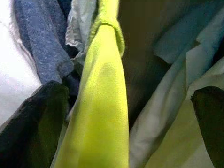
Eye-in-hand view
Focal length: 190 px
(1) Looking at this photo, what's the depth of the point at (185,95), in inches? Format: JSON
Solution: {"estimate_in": 12.9}
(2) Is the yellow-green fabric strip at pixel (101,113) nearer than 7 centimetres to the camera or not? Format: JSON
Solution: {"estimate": false}
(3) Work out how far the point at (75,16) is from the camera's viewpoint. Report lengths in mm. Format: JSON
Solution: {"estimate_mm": 123}
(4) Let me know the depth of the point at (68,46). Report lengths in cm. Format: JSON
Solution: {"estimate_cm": 13.8}
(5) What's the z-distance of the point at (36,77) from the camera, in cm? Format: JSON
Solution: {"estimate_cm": 11.4}
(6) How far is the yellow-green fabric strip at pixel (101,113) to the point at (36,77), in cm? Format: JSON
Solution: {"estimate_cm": 4.6}
